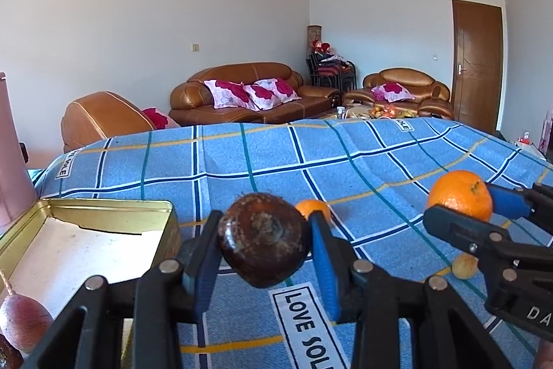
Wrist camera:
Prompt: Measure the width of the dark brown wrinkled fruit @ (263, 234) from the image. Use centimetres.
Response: 3.8 centimetres

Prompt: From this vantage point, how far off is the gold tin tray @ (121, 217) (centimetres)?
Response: 23.7 centimetres

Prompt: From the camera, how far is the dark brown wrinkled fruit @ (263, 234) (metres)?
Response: 0.098 metres

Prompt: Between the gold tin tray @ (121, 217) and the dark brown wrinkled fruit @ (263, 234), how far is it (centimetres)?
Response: 21.1 centimetres

